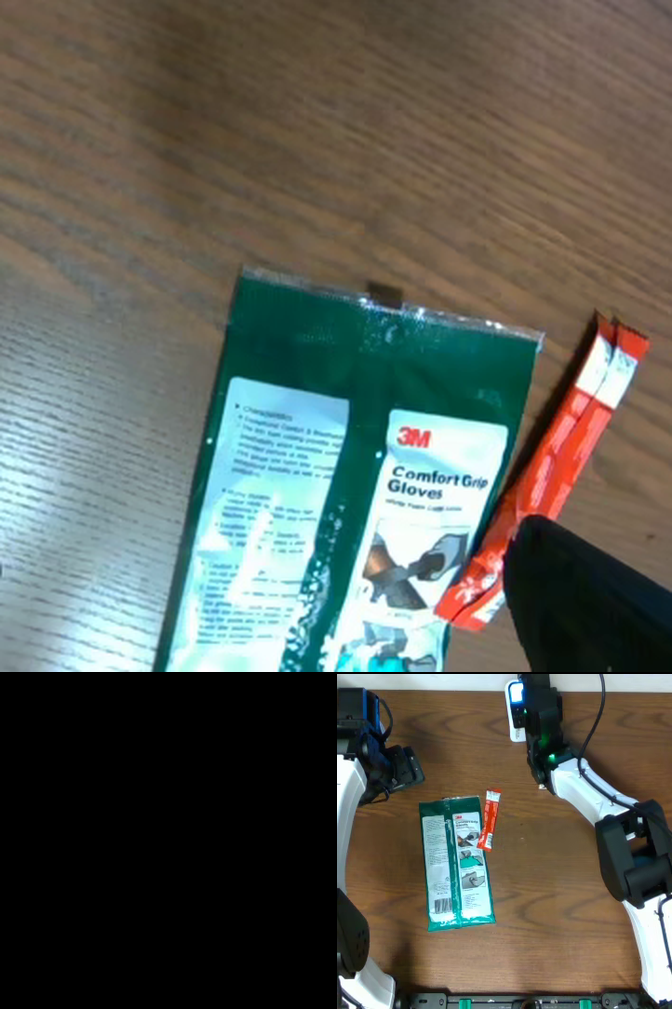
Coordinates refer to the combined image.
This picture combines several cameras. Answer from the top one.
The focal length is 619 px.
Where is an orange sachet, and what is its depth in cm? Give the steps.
Location: (547, 471)
Opposite edges: (459, 628), (625, 325)
Size in pixels = sqrt((625 - 459)**2 + (628 - 325)**2) = 345 px
True size ~ 15.6 cm
Distance from the camera = focal length * true size / size in pixels = 619 * 15.6 / 345 = 28.0 cm
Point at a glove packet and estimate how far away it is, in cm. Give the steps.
Location: (367, 501)
Opposite edges: (197, 468), (483, 531)
Size in pixels = sqrt((483 - 197)**2 + (531 - 468)**2) = 293 px
True size ~ 13.1 cm
Distance from the camera = focal length * true size / size in pixels = 619 * 13.1 / 293 = 27.7 cm
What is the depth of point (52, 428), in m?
0.249
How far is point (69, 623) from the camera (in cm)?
26.4
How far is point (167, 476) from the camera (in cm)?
25.9
